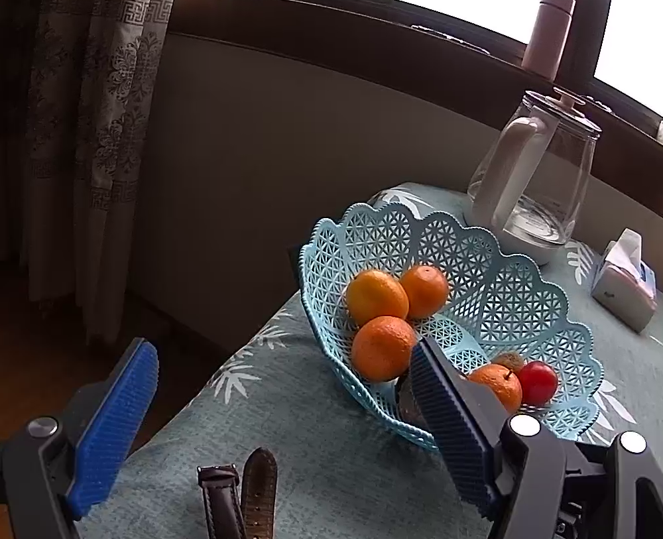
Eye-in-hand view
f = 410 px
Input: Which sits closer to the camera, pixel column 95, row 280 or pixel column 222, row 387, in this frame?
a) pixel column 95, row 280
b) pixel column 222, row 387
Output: b
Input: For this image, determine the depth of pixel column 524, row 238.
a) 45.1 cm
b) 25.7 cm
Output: a
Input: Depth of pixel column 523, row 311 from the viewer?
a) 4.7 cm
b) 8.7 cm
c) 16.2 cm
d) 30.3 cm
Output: d
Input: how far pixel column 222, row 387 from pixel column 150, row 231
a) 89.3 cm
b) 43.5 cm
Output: a
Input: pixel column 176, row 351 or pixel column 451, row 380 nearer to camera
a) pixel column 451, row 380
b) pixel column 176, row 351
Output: a
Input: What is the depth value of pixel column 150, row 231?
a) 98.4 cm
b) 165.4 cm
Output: a
